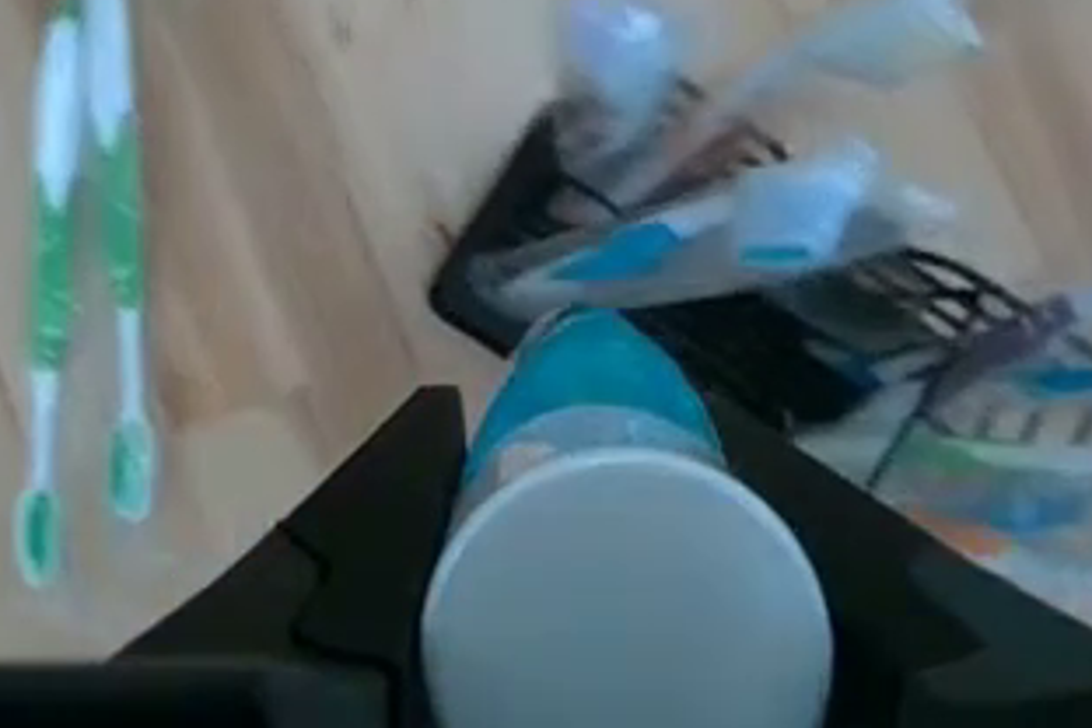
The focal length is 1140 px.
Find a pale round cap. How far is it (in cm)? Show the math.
Position in the image: (624, 628)
Endpoints: (425, 652), (831, 652)
Size in pixels = 831 - 425 = 406 px
Real size ≈ 2.3 cm
Depth = focal length * real size / size in pixels = 1140 * 2.3 / 406 = 6.5 cm
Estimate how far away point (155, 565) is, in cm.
35.4
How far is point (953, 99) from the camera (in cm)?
38.7
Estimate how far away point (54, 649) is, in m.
0.350
